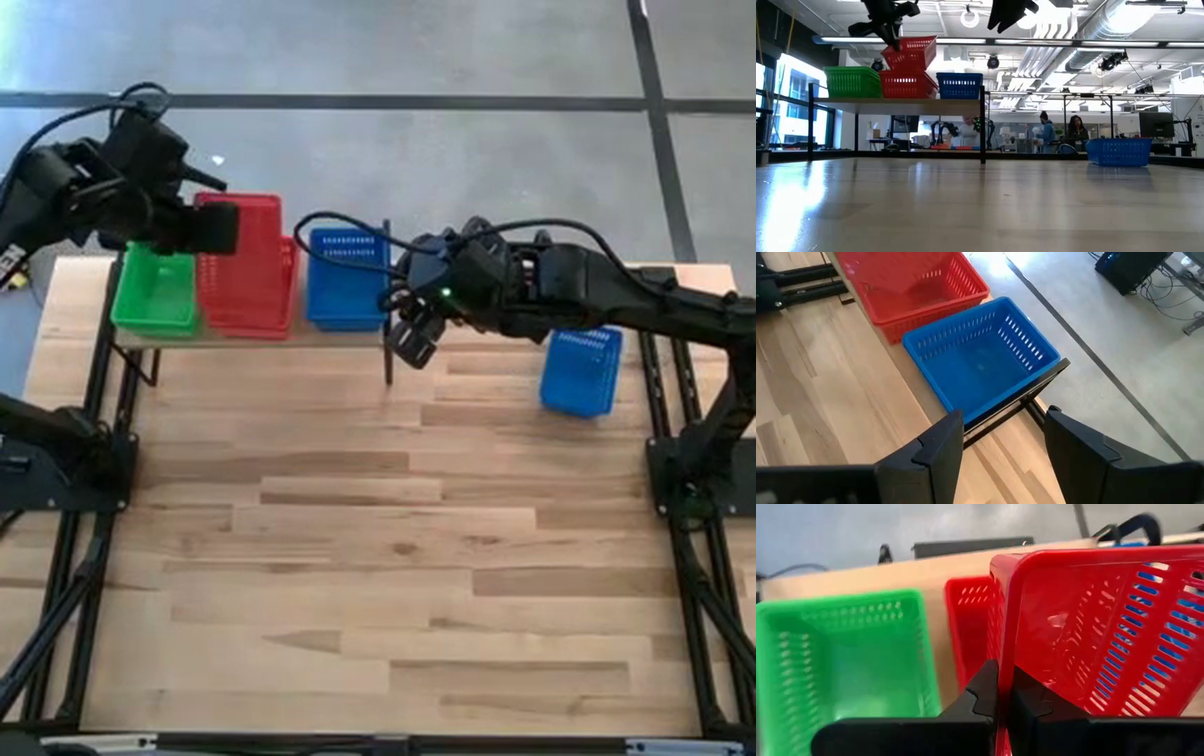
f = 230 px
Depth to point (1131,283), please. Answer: 7.5ft
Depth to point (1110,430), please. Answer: 5.0ft
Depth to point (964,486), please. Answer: 1.3ft
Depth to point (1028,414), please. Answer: 1.6ft
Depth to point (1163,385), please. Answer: 6.1ft
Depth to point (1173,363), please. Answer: 6.7ft
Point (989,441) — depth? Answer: 1.4ft
